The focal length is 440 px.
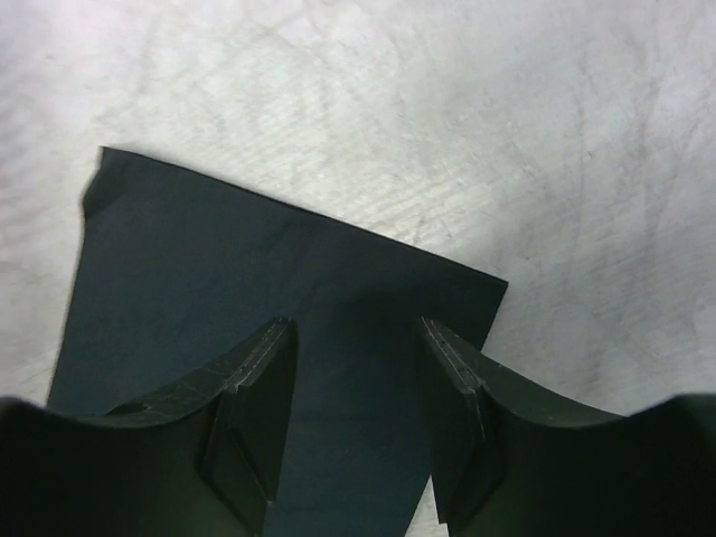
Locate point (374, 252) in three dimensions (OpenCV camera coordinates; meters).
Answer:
(0.007, -0.006, 0.179)

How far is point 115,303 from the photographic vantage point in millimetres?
218

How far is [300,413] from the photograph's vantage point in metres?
0.195

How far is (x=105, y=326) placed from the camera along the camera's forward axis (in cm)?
22.1

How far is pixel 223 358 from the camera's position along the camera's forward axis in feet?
0.335

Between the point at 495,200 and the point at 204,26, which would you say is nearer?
the point at 495,200

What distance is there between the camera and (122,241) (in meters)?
0.213

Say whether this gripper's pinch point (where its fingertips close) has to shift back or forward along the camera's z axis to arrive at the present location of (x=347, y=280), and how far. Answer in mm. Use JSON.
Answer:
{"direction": "forward", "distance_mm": 34}

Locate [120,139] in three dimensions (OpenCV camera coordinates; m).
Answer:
(-0.113, -0.061, 0.209)

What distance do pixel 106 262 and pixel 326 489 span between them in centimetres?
15.2

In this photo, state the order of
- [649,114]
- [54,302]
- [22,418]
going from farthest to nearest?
[54,302] → [649,114] → [22,418]

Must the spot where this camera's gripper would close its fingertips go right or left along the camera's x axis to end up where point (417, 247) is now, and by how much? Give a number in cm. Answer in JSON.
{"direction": "right", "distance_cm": 2.7}

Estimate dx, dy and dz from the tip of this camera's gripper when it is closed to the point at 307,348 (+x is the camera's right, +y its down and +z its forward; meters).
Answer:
(-0.018, 0.017, 0.042)

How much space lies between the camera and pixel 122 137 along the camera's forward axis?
20.8 cm

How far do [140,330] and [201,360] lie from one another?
0.121 ft

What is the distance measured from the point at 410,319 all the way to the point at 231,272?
8.3 cm

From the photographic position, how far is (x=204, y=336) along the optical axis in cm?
20.5

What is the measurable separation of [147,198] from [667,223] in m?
0.214

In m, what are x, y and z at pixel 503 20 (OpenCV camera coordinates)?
(0.054, -0.089, 0.157)

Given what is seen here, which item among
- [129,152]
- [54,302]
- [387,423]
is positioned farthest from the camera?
[54,302]

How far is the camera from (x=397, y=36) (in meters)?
0.168

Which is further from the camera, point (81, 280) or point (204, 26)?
point (81, 280)

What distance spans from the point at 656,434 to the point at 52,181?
0.873ft

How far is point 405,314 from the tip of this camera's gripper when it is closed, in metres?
0.036

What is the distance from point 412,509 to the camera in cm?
18.6

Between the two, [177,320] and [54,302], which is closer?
[177,320]

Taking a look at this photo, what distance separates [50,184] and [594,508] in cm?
26.3
